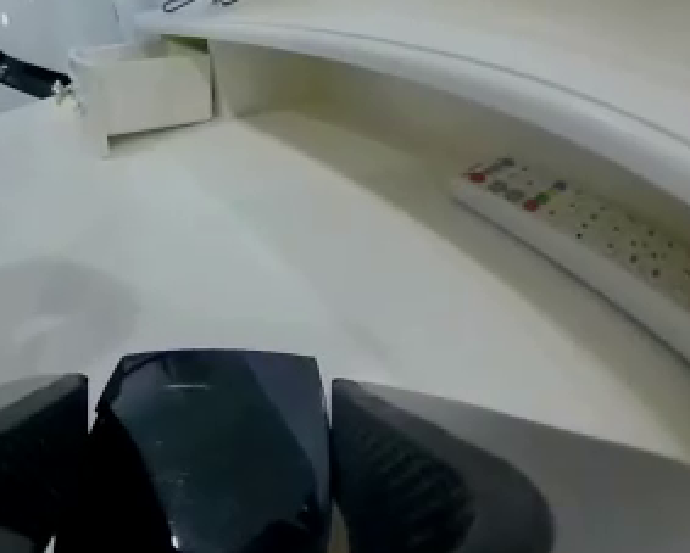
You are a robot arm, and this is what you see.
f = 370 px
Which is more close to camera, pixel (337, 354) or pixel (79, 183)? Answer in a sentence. Measured from the camera, the closer of pixel (337, 354) and pixel (79, 183) is pixel (337, 354).
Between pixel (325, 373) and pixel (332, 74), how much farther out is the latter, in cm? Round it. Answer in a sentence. The front-to-back separation from pixel (325, 373) back to pixel (332, 74) is 16 cm.
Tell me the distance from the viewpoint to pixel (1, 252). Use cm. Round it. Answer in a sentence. The distance between the lens and pixel (1, 252) is 15 cm.
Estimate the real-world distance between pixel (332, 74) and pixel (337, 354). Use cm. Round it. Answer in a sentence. The real-world distance between pixel (332, 74) and pixel (337, 354) is approximately 26 cm.
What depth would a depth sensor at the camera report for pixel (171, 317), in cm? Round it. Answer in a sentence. From where the picture was taken, pixel (171, 317) is about 14 cm away.
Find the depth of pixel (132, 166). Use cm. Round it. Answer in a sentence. From the viewpoint of this photo, pixel (132, 166) is 23 cm away.
